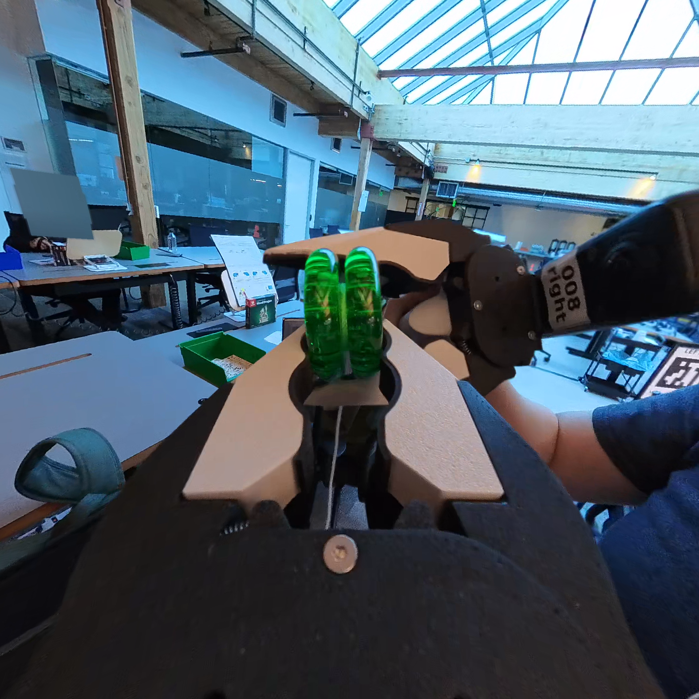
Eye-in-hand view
Q1. What distance is the green bin at (215, 351) from the camera at? [millimeters] No need to be exact.
A1. Approximately 1344 mm.

Q2. How far does the small dark box at (261, 312) lie from the point of view of this shot? [millimeters] No need to be exact.
A2. Approximately 1692 mm.

Q3. what depth is the wooden post at (128, 132) at
[millimeters] No need to be exact.
A3. Approximately 2788 mm.

